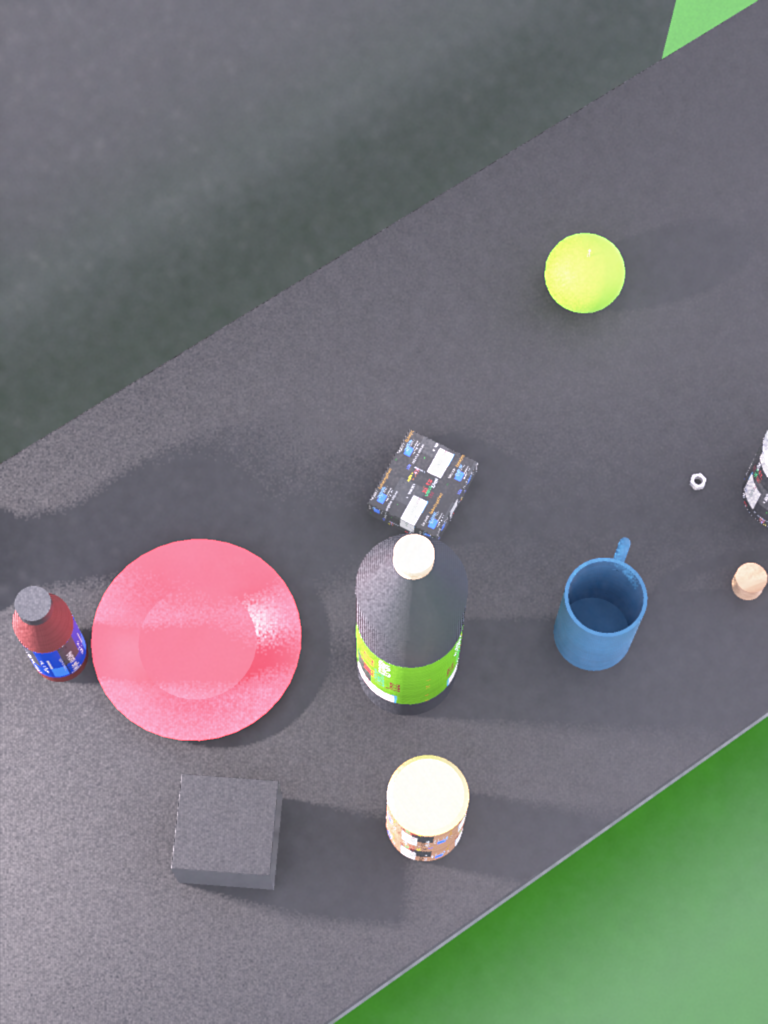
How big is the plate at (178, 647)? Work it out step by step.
Physical span ≈ 18.4 cm
Edges: (102, 686), (289, 593)
Apparent span = √((289 - 102)² + (686 - 593)²) = 209 px
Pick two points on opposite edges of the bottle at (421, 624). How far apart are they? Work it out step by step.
Physical span ≈ 8.6 cm
Edges: (356, 624), (462, 624)
Apparent span = 462 - 356 = 106 px
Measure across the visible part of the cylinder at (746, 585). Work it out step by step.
Physical span ≈ 3.3 cm
Edges: (741, 598), (757, 565)
Apparent span = √((757 - 741)² + (598 - 565)²) = 37 px
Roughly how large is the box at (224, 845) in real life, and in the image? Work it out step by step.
Physical span ≈ 9.6 cm
Edges: (222, 885), (230, 777)
Apparent span = √((230 - 222)² + (885 - 777)²) = 108 px
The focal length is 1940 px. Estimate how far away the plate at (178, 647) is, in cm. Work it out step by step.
Depth = focal length · physical span / apparent span = 1940 · 18.4 / 209 = 170.8 cm
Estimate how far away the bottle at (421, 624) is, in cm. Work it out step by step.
Depth = focal length · physical span / apparent span = 1940 · 8.6 / 106 = 157.4 cm
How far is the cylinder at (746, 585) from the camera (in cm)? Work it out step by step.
Depth = focal length · physical span / apparent span = 1940 · 3.3 / 37 = 173.0 cm
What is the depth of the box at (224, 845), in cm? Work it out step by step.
Depth = focal length · physical span / apparent span = 1940 · 9.6 / 108 = 172.4 cm
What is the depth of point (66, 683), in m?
1.725
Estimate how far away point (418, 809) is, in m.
1.565
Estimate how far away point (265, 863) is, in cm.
160.2
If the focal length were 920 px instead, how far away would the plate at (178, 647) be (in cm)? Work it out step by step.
Depth = focal length · physical span / apparent span = 920 · 18.4 / 209 = 81.0 cm
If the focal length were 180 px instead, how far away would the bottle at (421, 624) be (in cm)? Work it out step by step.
Depth = focal length · physical span / apparent span = 180 · 8.6 / 106 = 14.6 cm
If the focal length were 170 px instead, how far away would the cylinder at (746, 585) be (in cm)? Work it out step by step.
Depth = focal length · physical span / apparent span = 170 · 3.3 / 37 = 15.2 cm
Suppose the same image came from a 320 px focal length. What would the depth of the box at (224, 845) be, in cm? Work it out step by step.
Depth = focal length · physical span / apparent span = 320 · 9.6 / 108 = 28.4 cm
